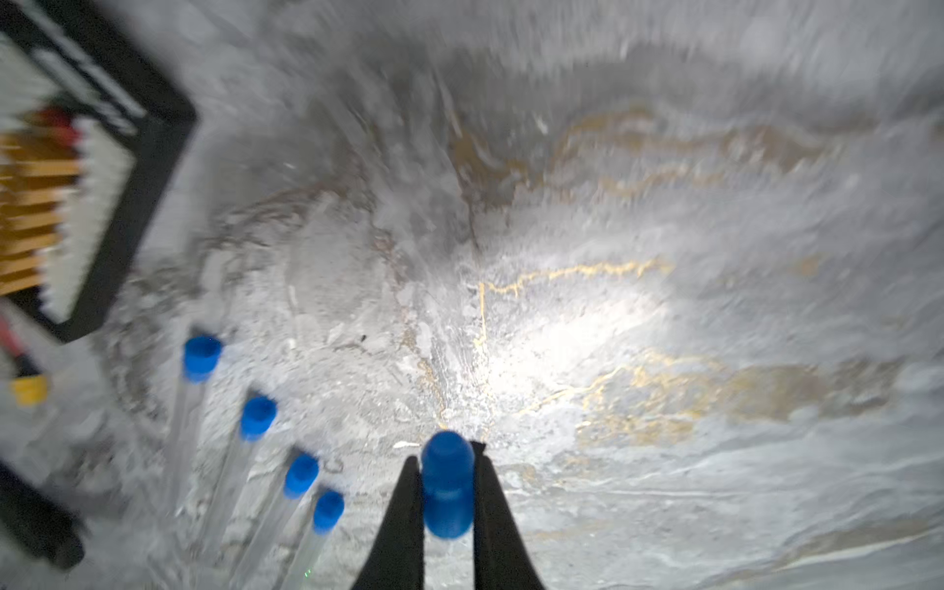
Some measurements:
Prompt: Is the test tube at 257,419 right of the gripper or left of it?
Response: left

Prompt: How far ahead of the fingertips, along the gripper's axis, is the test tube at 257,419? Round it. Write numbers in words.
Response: seven centimetres

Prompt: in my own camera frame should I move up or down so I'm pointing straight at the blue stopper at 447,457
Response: up

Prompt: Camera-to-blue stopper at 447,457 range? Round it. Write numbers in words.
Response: eight centimetres

